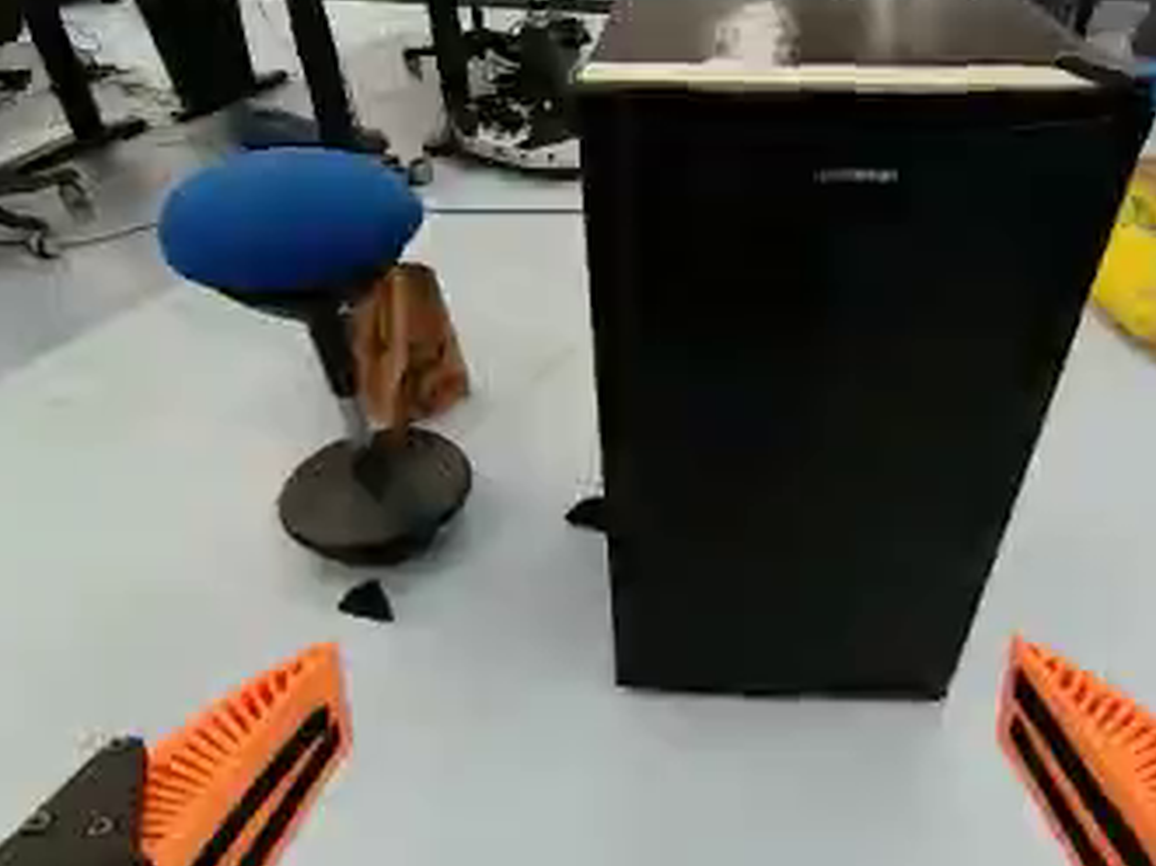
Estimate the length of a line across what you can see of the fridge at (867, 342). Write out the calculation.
Real size ≈ 43.8 cm
Endpoints: (596, 336), (1071, 347)
Size in pixels = √((1071 − 596)² + (347 − 336)²) = 475 px
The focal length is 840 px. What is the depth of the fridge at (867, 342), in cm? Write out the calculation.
Depth = focal length × real size ÷ size in pixels = 840 × 43.8 ÷ 475 = 77.5 cm
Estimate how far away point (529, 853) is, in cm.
97.0
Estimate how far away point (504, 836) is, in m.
0.986
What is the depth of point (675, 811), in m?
1.008
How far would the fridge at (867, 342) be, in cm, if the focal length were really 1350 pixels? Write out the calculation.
Depth = focal length × real size ÷ size in pixels = 1350 × 43.8 ÷ 475 = 124.5 cm
